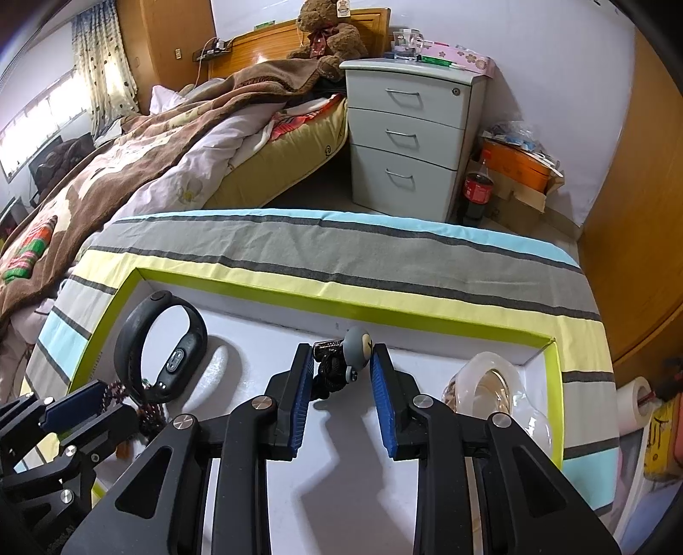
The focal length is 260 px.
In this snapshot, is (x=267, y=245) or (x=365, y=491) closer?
(x=365, y=491)

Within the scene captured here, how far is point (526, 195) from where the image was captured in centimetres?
73.0

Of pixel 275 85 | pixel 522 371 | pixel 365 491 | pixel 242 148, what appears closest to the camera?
pixel 365 491

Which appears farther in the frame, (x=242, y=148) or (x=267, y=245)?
(x=242, y=148)

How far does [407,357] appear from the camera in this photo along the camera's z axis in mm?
138

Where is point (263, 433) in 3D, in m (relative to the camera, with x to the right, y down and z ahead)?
(-0.023, 0.044, 0.067)

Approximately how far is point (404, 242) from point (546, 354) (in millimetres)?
127

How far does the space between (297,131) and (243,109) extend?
7.09 inches

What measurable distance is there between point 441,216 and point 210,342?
872 millimetres

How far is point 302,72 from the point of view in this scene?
0.723 m

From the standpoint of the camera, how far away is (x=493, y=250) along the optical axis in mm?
184

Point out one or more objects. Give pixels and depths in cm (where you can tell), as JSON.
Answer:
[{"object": "striped cloth", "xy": [341, 252], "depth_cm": 19.0}, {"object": "small grey round-headed charm", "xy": [356, 343], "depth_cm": 11.2}, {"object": "fitness band", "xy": [159, 346]}]

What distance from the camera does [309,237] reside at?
0.201 m

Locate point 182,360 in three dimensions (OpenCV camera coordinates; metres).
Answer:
(-0.092, 0.043, 0.129)

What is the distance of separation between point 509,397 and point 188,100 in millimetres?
1472

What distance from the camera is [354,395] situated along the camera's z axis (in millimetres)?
127

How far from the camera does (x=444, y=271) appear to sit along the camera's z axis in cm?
17.4

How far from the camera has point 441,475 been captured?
1.89 inches
